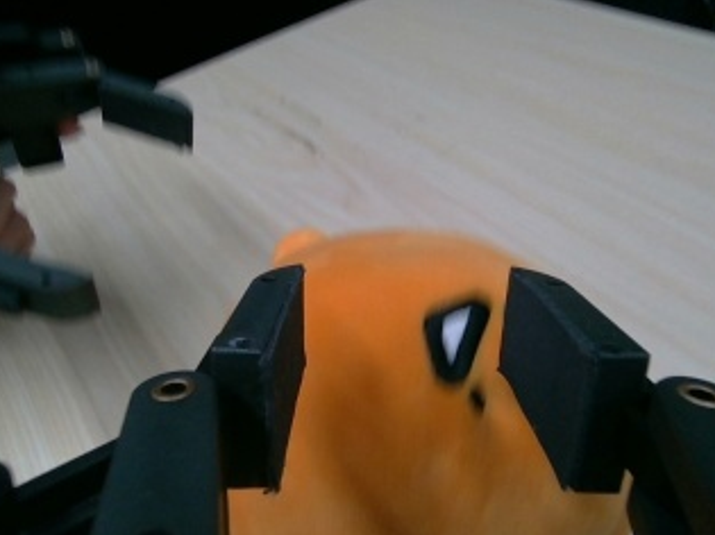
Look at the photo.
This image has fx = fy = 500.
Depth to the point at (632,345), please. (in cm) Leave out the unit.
7.2
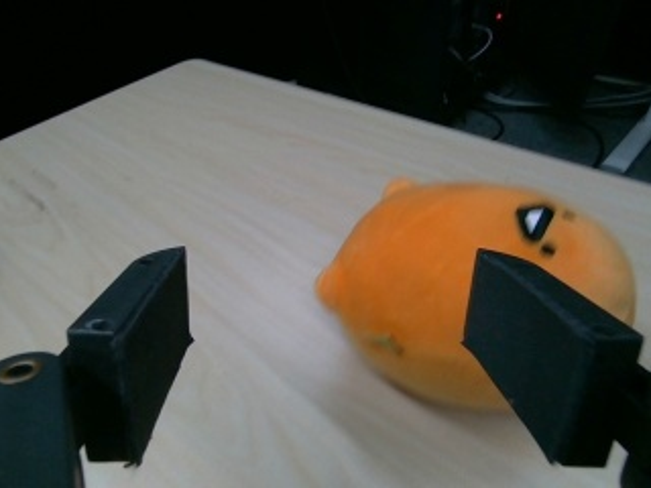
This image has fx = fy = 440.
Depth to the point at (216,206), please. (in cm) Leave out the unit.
39.6
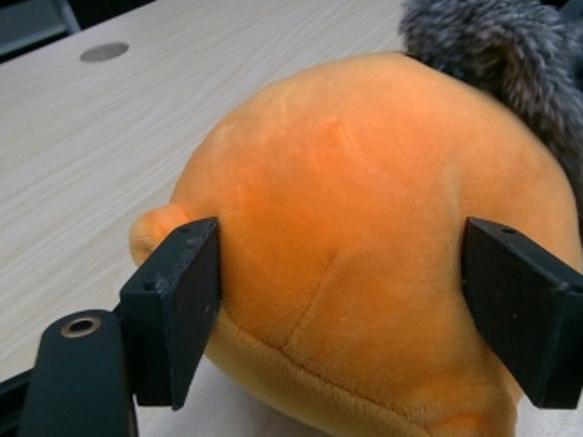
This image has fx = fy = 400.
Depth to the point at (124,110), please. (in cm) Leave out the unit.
32.3
